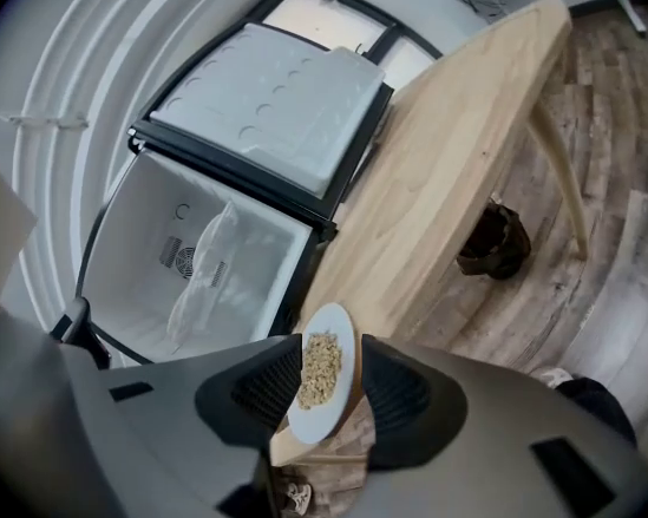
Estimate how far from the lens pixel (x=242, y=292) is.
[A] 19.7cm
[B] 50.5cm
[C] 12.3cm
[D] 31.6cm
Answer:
B
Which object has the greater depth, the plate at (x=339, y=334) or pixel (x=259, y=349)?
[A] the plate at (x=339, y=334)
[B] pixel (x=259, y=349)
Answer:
A
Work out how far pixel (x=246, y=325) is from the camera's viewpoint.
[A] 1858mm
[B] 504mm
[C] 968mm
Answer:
B
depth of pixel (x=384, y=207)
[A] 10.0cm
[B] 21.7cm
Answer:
B
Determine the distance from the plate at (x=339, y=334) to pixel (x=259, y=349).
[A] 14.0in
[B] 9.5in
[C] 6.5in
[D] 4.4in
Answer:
D
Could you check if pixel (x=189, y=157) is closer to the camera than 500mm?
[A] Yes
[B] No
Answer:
A
